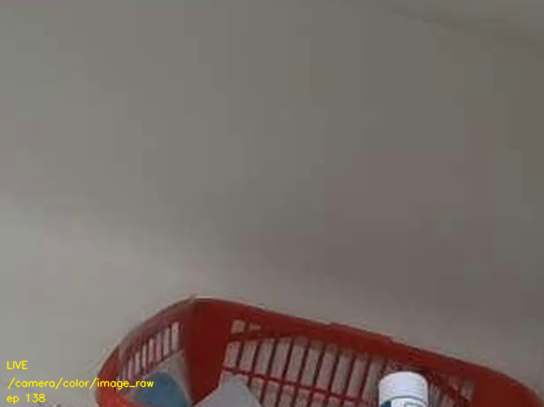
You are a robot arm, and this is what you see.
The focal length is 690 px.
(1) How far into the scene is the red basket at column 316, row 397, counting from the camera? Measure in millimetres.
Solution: 473
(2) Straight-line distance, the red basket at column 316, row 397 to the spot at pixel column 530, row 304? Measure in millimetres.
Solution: 163
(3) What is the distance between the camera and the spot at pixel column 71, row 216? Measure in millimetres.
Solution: 507
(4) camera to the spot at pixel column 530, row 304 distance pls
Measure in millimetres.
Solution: 451
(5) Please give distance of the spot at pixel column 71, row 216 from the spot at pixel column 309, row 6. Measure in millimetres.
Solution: 218
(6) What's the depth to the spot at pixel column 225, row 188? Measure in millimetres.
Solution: 482
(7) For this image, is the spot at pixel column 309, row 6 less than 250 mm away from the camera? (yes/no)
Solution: No
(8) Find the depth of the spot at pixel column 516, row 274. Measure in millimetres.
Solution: 450
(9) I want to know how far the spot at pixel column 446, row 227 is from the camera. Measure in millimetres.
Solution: 456
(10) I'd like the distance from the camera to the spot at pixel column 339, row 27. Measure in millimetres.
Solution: 451
